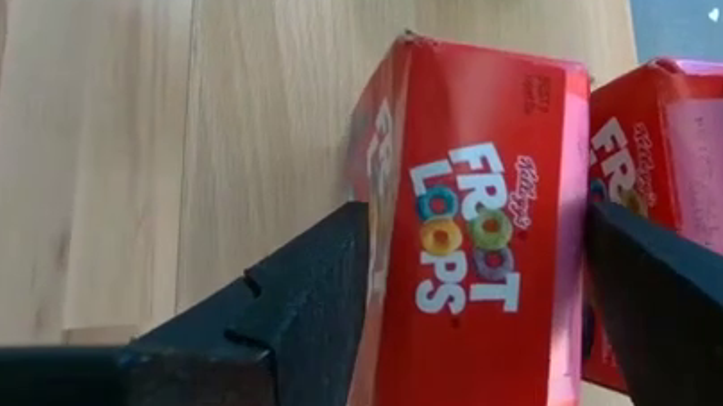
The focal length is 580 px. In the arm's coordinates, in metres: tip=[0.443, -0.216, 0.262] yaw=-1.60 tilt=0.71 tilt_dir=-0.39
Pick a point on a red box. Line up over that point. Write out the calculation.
Red box: at (471, 256)
Spot straight below the gripper: (486, 222)
Offset right in the image ≈ -0.006 m
Offset up in the image ≈ -0.007 m
Image right, in the arm's axes = (cos(yaw), sin(yaw)) = (cos(-1.60), sin(-1.60)) = (-0.029, -1.000)
Image up, in the arm's axes = (-sin(yaw), cos(yaw)) = (1.000, -0.029)
Move = offset right * image right + offset up * image up = -0.006 * (-0.029, -1.000) + (-0.007) * (1.000, -0.029) = (-0.007, 0.006) m
Target = tip + move = (0.443, -0.216) + (-0.007, 0.006) = (0.436, -0.210) m
Distance to move = sqrt((-0.007)^2 + 0.006^2) = 0.009 m
Already lined up (within 0.02 m)? 0.009 < 0.02, so yes
